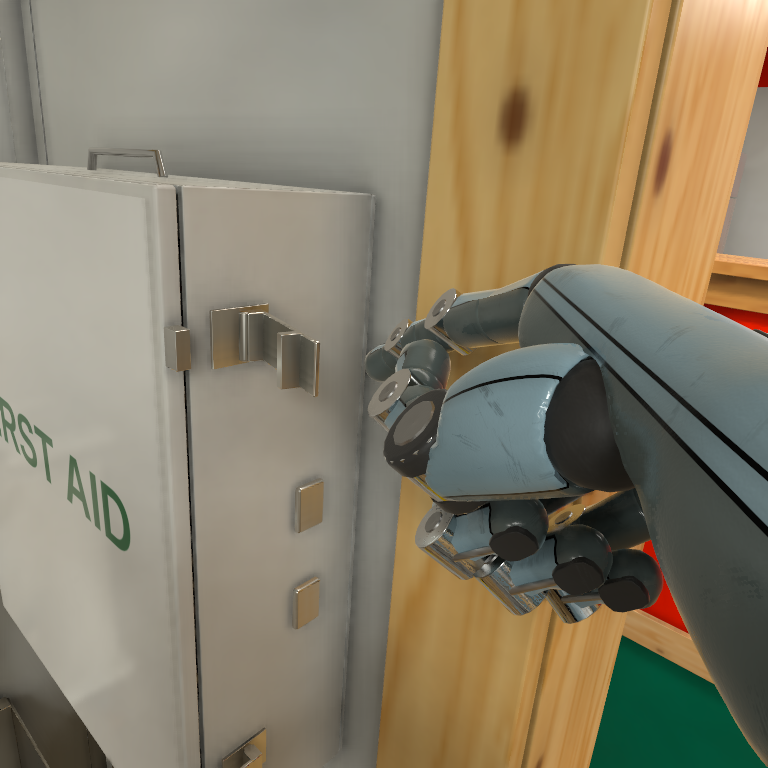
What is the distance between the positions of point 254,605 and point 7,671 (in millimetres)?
627

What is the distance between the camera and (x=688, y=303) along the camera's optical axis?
0.11 m

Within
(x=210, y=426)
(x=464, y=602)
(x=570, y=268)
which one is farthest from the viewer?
(x=464, y=602)

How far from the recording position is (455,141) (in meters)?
0.26

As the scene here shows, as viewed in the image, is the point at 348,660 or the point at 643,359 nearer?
the point at 643,359

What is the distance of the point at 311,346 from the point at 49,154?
1.752ft

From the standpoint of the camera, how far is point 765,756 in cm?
6.1

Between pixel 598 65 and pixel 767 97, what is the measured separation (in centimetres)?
429.4

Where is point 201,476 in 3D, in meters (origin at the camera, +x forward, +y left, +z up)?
(0.289, 0.089, -0.045)

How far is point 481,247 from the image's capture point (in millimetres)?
266

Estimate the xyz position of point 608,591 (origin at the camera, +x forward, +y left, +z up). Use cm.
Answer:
(13.9, -5.3, -4.9)

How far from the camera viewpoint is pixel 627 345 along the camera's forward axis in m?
0.10

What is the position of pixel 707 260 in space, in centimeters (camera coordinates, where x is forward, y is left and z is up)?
(33.1, -18.1, 6.9)

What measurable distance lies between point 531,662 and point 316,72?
34.1cm

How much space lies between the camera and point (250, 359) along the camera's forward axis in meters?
0.28

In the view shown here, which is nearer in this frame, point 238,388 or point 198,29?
point 238,388

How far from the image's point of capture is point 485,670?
31.5 cm

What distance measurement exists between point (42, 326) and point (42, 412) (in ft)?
0.21

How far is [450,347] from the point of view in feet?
0.70

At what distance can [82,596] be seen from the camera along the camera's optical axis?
0.40 meters

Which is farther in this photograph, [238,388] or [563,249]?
[238,388]

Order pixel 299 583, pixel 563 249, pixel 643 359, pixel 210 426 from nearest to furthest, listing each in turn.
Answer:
pixel 643 359, pixel 563 249, pixel 210 426, pixel 299 583

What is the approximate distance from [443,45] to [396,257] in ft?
0.34
